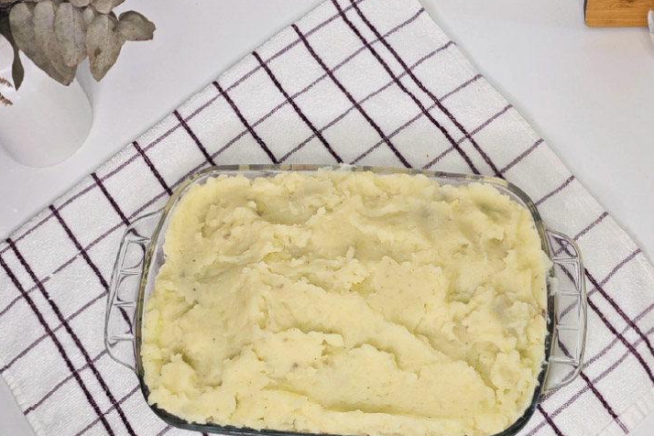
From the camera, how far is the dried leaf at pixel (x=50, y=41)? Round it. 81 centimeters.
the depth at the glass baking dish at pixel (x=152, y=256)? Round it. 90 centimeters.
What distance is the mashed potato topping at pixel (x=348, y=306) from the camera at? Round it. 87 centimeters.
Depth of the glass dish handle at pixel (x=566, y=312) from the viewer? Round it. 93 centimeters.
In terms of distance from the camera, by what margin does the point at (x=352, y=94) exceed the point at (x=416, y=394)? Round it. 16 centimeters.
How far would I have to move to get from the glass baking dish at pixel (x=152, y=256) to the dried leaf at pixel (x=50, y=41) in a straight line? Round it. 19 centimeters.
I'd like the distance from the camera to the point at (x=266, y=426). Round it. 85 centimeters.
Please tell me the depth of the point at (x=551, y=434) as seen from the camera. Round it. 92 centimeters.
